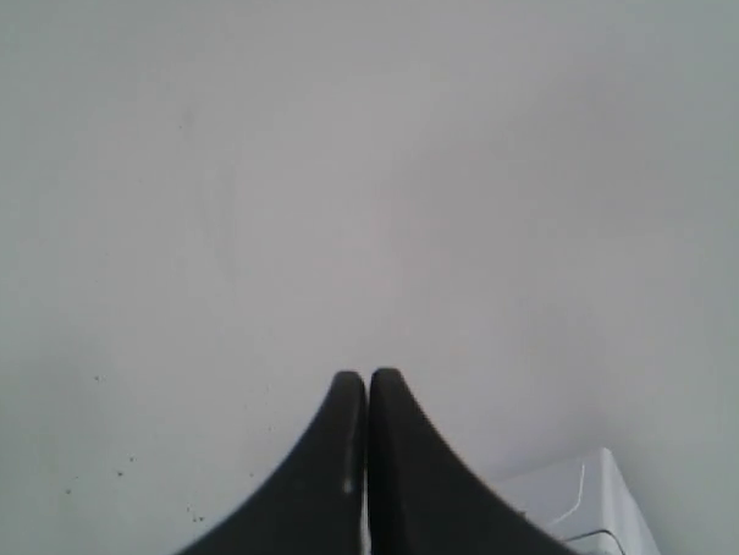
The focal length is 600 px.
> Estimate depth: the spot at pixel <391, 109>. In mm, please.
693 millimetres
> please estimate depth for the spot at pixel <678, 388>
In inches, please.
23.7 inches
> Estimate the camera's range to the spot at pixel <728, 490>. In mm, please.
589 millimetres
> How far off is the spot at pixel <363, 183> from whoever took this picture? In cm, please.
70.4 centimetres
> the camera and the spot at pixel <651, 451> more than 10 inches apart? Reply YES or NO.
YES
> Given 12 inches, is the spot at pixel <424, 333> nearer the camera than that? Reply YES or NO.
NO
